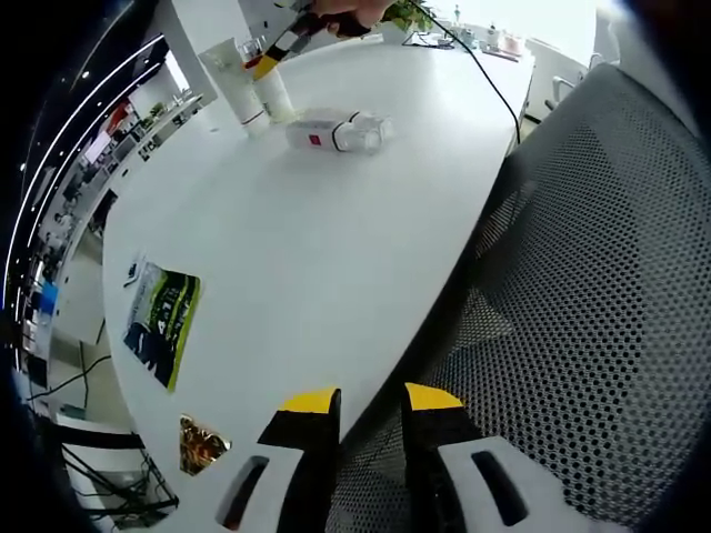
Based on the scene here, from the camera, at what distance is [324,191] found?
20.5 cm

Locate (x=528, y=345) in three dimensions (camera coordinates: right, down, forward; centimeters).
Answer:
(8.7, 3.5, 10.1)

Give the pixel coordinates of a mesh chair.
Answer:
[589, 289]

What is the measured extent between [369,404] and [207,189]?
33.3 centimetres

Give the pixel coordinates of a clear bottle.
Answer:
(333,132)

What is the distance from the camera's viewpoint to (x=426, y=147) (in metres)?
0.215

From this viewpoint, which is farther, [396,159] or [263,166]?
[263,166]

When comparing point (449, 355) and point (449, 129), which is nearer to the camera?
point (449, 355)

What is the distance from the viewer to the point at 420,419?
7.5 cm

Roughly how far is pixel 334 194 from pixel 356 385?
0.521 ft

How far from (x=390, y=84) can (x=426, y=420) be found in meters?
0.476

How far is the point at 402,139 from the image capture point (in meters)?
0.226

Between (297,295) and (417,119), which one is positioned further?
(417,119)

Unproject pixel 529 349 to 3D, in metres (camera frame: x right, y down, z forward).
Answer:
(0.087, 0.037, 0.100)

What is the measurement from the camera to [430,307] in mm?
147

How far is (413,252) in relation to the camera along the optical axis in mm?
165

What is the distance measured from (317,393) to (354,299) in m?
0.073

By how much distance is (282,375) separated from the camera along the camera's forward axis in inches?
5.58

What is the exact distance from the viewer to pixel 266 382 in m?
0.141
